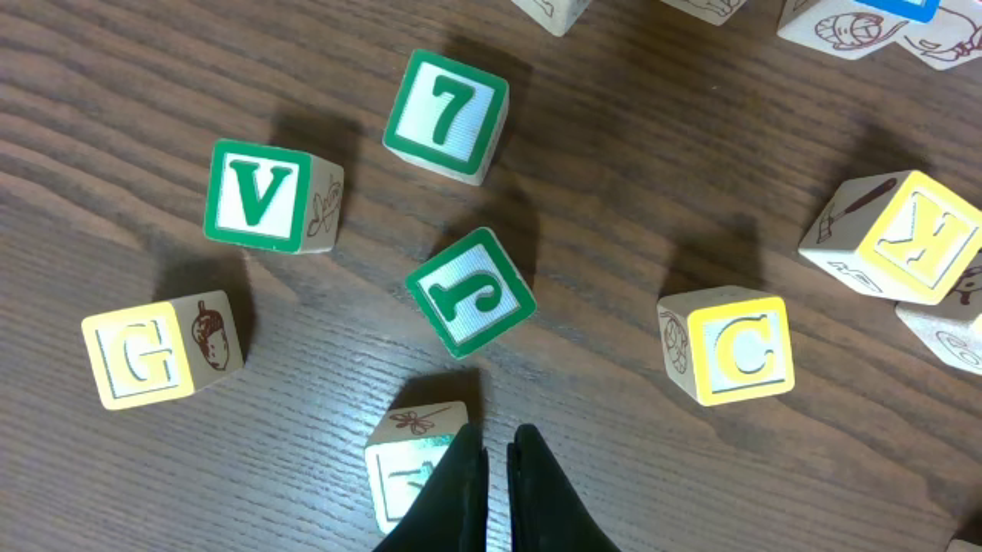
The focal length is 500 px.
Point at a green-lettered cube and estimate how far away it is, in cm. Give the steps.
Pixel: (451, 100)
Edge pixels: (396, 98), (499, 136)
Span in pixels = √((499 − 396)² + (136 − 98)²) = 110 px
True span ≈ 3.2 cm
Distance from the camera = focal length × true span ÷ span in pixels = 500 × 3.2 ÷ 110 = 14.5 cm
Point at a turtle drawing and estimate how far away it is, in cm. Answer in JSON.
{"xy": [850, 31], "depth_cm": 15.4}
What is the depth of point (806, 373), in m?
0.179
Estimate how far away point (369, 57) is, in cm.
17.4
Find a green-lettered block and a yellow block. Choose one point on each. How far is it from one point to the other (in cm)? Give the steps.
Green-lettered block: pixel (471, 293), depth ≈ 14.9 cm
Yellow block: pixel (738, 330), depth ≈ 14.8 cm
Gap in the image plane ≈ 8.0 cm
Depth gap = 14.9 − 14.8 = 0.1 cm
Total distance = √(gap in the image plane² + depth gap²) = √(8.0² + 0.1²) = 8.0 cm
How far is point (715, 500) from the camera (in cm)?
18.4
